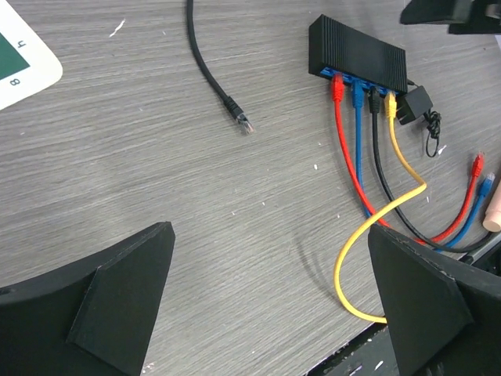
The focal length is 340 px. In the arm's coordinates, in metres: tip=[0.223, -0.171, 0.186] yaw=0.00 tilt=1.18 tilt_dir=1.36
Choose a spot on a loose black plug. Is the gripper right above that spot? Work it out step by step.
Loose black plug: at (240, 121)
Going straight down, the gripper lands at: (182, 253)
Offset right in the image: about 0.046 m
Offset up in the image: about 0.132 m
Image right, in the arm's axes = (cos(yaw), sin(yaw)) = (cos(0.00), sin(0.00)) = (1.000, 0.000)
Image up, in the arm's axes = (-sin(yaw), cos(yaw)) = (0.000, 1.000)
Move = offset right * image right + offset up * image up = 0.046 * (1.000, 0.000) + 0.132 * (0.000, 1.000) = (0.046, 0.132) m
Goal = tip + move = (0.223, -0.171) + (0.046, 0.132) = (0.269, -0.039) m
Distance to move = sqrt(0.046^2 + 0.132^2) = 0.140 m
Lined up (within 0.02 m)? 0.140 >= 0.02, so no
